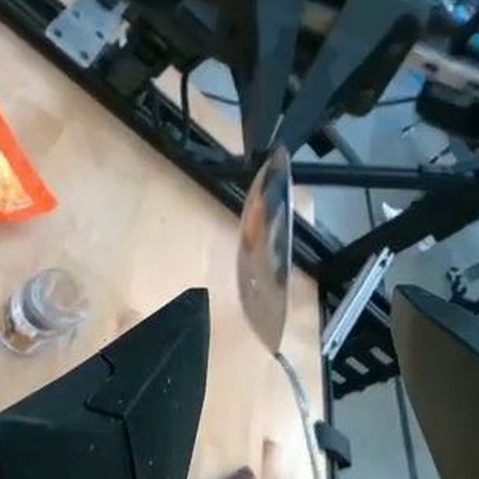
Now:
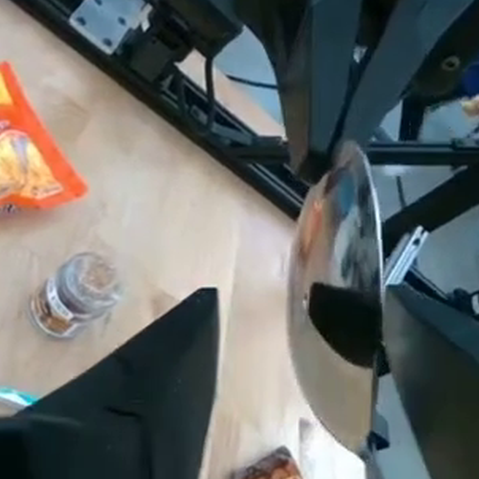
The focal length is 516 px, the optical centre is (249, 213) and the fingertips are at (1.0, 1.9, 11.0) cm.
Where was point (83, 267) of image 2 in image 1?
[50, 283]
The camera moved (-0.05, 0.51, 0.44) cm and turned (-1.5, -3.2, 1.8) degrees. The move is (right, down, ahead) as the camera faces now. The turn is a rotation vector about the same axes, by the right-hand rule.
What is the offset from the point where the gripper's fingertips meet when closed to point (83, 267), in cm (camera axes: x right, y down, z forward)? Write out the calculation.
Match in image 1: (50, 283)
Lens distortion: small
With the camera's turn undone = (50, 283) rotated by (1.5, 3.2, -1.8) degrees = (85, 274)
Shift in y = 274 - 267 = 7 px, too small to triangulate
Depth by eye ≈ 31.4 cm
Right of the camera = (x - centre x) · depth / focal length = (83 - 249) · 31.4 / 516 = -10.1 cm
Down from the camera = (y - centre y) · depth / focal length = (267 - 213) · 31.4 / 516 = 3.3 cm
From the fingertips = (right, down, depth) - fingertips = (-10.1, 3.3, 31.4) - (1.0, 1.9, 11.0) = (-11.1, 1.4, 20.4) cm
Would closing now pinch that exact spot? no
